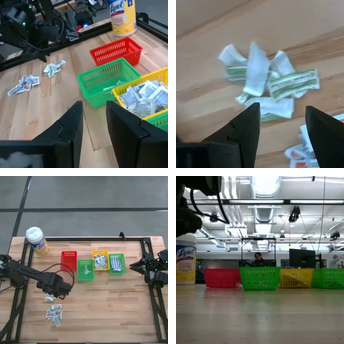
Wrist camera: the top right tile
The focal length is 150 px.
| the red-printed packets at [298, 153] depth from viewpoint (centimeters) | 19.8 |
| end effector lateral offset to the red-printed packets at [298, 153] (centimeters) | right: 2.8 |
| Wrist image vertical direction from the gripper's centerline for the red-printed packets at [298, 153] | down |
